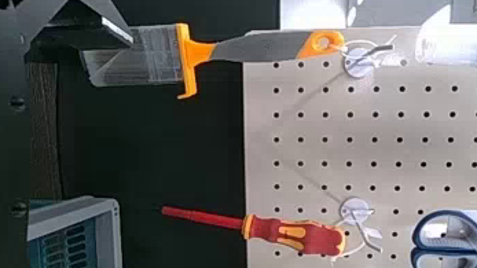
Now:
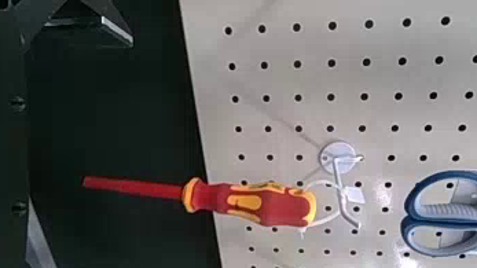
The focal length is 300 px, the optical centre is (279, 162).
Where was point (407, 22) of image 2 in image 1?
[401, 114]
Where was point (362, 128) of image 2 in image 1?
[372, 188]
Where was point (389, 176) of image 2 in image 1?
[394, 226]
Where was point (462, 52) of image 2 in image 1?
[440, 135]
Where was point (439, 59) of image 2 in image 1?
[425, 139]
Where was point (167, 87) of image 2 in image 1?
[221, 153]
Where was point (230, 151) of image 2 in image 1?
[268, 205]
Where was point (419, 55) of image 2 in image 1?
[411, 136]
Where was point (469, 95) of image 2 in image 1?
[449, 164]
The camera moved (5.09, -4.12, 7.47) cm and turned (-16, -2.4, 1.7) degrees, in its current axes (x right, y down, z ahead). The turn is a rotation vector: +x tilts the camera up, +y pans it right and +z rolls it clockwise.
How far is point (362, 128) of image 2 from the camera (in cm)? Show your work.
Match in image 1: (372, 188)
Lens distortion: small
Without the rotation = (372, 188) rotated by (16, 2.4, -1.7) degrees = (387, 100)
Parallax in y = 100 - 128 = -28 px
Pixels from centre = 100 - 162 = -62 px
Depth = (focal length * move down - pixels from centre * move ahead) / parallax = (300 * (-4.12) - (-62) * 7.47) / (-28) = (-1236 - (-463.14)) / (-28) = -772.86 / (-28) = 27.6 cm
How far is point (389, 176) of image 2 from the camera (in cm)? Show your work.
Match in image 1: (394, 226)
Lens distortion: small
Without the rotation = (394, 226) rotated by (16, 2.4, -1.7) degrees = (407, 138)
Parallax in y = 138 - 176 = -38 px
Pixels from centre = 138 - 162 = -24 px
Depth = (focal length * move down - pixels from centre * move ahead) / parallax = (300 * (-4.12) - (-24) * 7.47) / (-38) = (-1236 - (-179.28)) / (-38) = -1056.72 / (-38) = 27.8 cm
